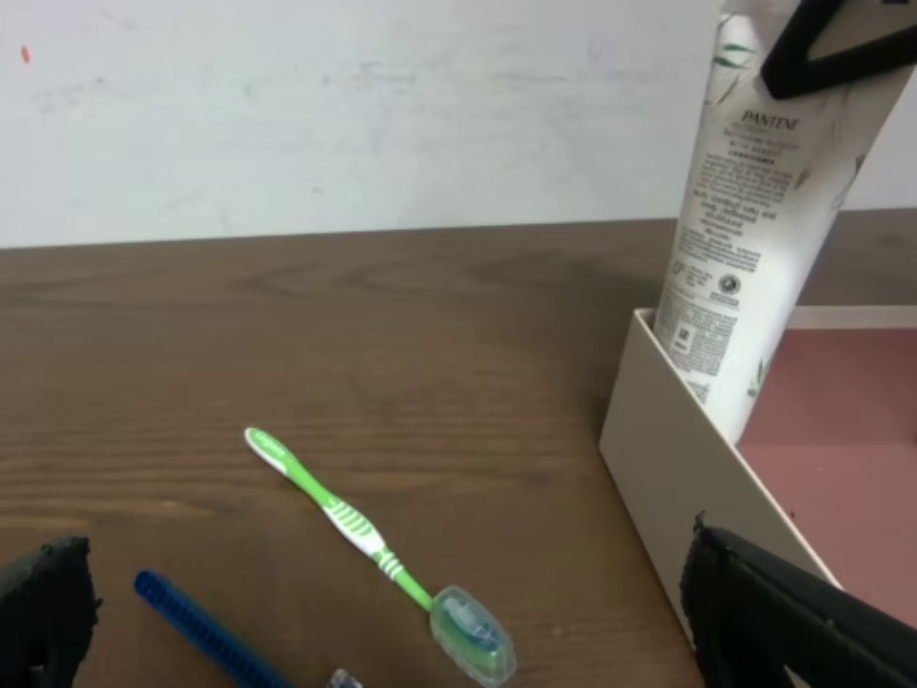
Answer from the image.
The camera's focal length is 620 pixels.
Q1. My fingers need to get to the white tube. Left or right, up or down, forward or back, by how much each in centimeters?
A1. Right by 14.9 centimeters, up by 3.7 centimeters, forward by 16.3 centimeters.

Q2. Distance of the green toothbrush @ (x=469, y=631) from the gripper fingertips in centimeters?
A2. 16.4 centimeters.

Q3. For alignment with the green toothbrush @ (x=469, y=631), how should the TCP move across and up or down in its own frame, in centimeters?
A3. Right by 3.6 centimeters, down by 13.0 centimeters.

